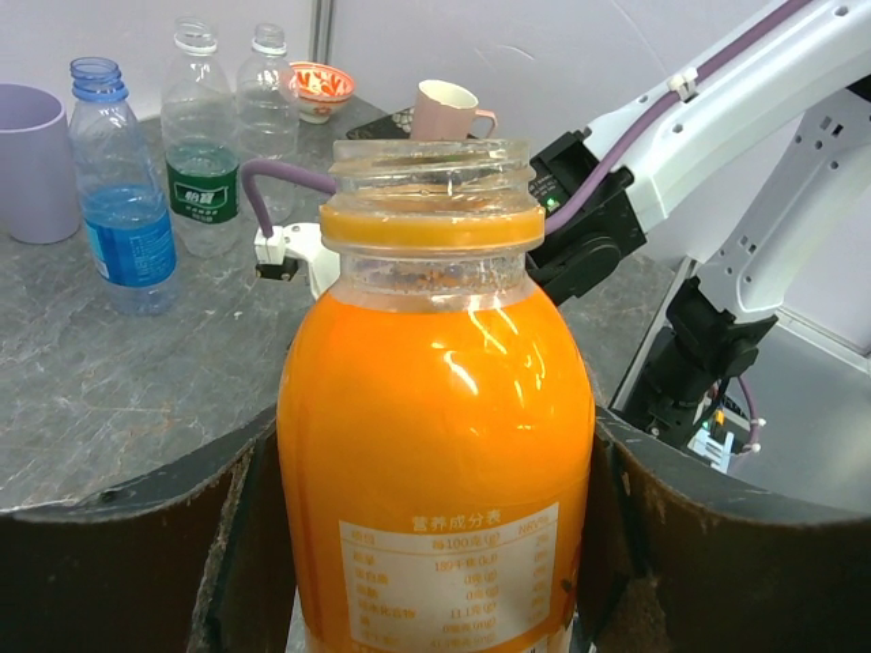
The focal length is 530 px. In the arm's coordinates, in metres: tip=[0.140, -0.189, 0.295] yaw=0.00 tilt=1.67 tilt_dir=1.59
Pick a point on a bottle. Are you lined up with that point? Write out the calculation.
Bottle: at (125, 211)
Where the gripper would land, going straight down: below the image
Offset right in the image ≈ -0.211 m
Offset up in the image ≈ 0.260 m
Image right, in the arm's axes = (cos(yaw), sin(yaw)) = (cos(0.00), sin(0.00)) = (1.000, 0.000)
Image up, in the arm's axes = (-sin(yaw), cos(yaw)) = (0.000, 1.000)
Move = offset right × image right + offset up × image up = -0.211 × (1.000, 0.000) + 0.260 × (0.000, 1.000) = (-0.211, 0.260) m
New position = tip + move = (0.140, -0.189) + (-0.211, 0.260) = (-0.071, 0.071) m
Length of the move = √((-0.211)² + 0.260²) = 0.335 m
Lined up (within 0.02 m)? 0.335 ≥ 0.02, so no
